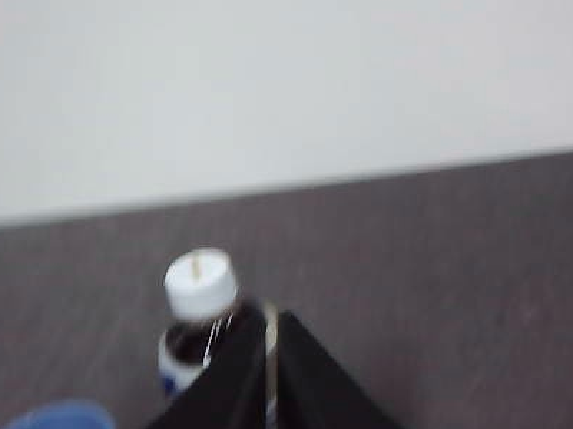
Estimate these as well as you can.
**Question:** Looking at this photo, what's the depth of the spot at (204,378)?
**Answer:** Approximately 9.6 centimeters

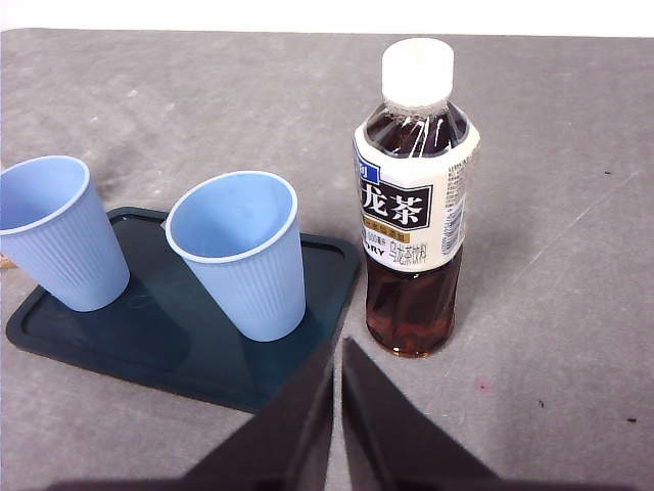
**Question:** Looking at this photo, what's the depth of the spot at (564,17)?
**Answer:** Approximately 59.6 centimeters

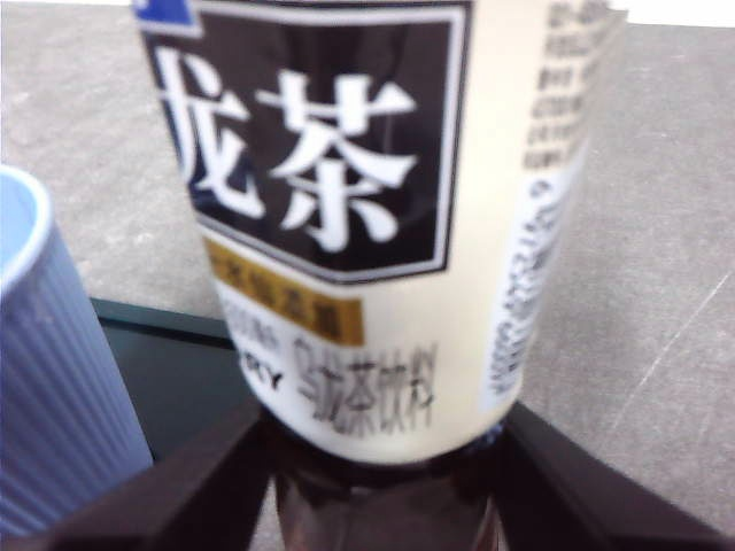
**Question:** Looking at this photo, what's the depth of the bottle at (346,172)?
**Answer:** Approximately 5.2 centimeters

